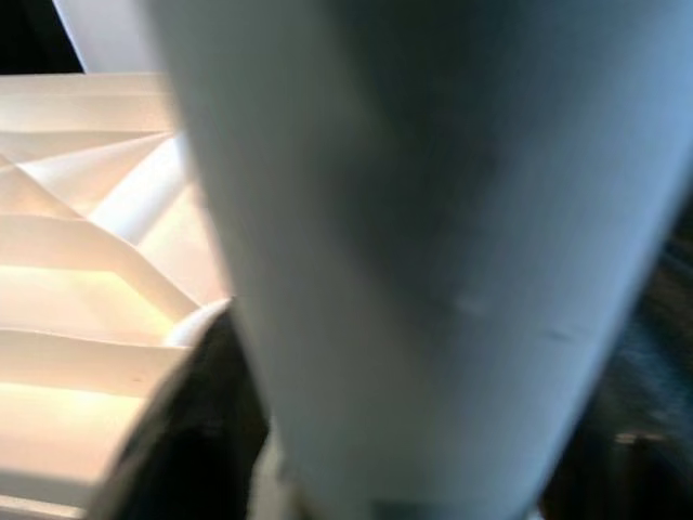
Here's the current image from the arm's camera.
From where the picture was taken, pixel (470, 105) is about 1.5 inches away.
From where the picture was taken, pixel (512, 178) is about 1.7 inches away.
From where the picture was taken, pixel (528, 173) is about 1.7 inches away.
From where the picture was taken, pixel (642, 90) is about 1.7 inches away.
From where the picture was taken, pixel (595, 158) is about 1.9 inches away.
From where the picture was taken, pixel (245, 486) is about 2.7 inches away.
